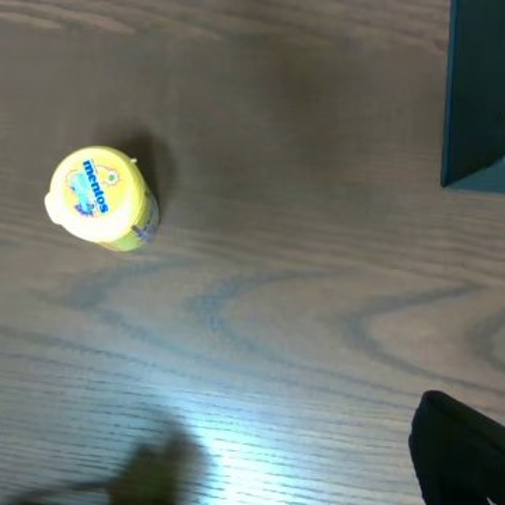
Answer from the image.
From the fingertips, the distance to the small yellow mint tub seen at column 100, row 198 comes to 18.8 cm.
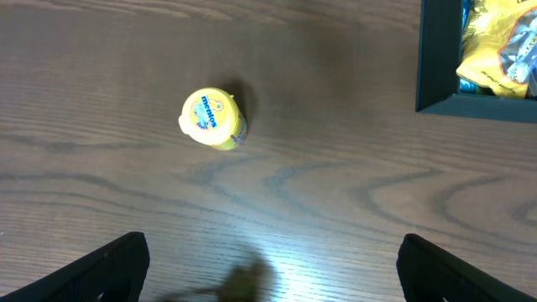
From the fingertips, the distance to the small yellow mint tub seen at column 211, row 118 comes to 18.8 cm.
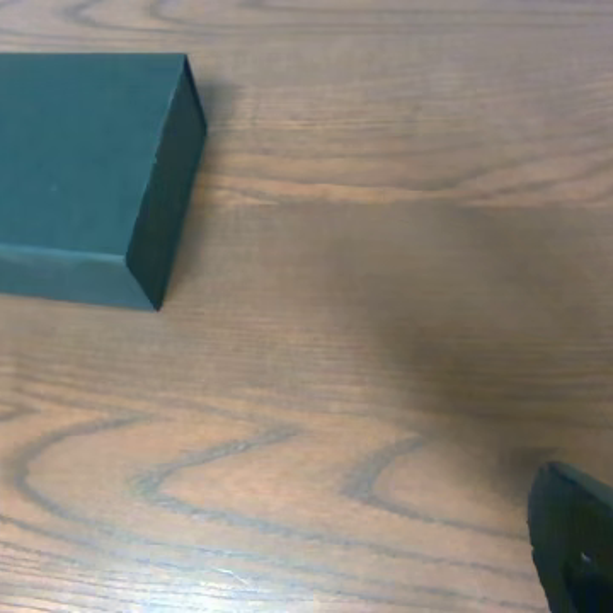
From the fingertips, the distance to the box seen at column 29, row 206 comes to 33.0 cm.
